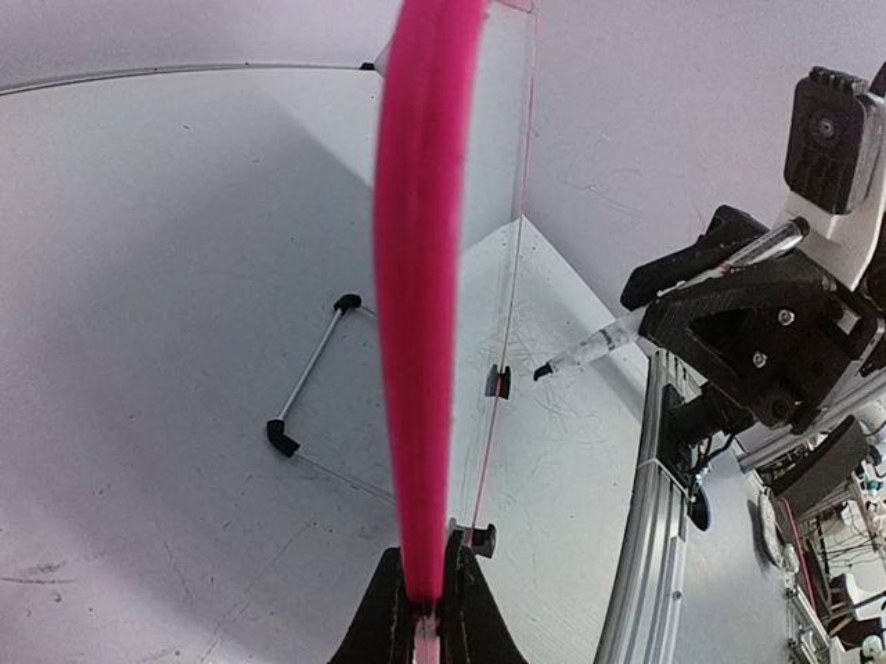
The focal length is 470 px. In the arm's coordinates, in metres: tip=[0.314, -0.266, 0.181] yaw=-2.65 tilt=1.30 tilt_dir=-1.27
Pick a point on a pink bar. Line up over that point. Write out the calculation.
Pink bar: at (420, 104)
Spot straight below the gripper: (233, 624)
Error right in the picture ≈ -0.053 m (as if seen from straight overhead; perspective puts the point's pixel right of the landing spot)
Error up in the picture ≈ 0.010 m
Picture right, in the arm's axes = (cos(yaw), sin(yaw)) = (cos(-2.65), sin(-2.65)) = (-0.882, -0.472)
Picture up, in the arm's axes = (-sin(yaw), cos(yaw)) = (0.472, -0.882)
Move = error right × picture right + error up × picture up = -0.053 × (-0.882, -0.472) + 0.010 × (0.472, -0.882) = (0.051, 0.016) m
New position = tip + move = (0.314, -0.266) + (0.051, 0.016) = (0.365, -0.250) m
Distance to move = √(0.051² + 0.016²) = 0.053 m
Lined up already (within 0.02 m)? 0.053 ≥ 0.02, so no
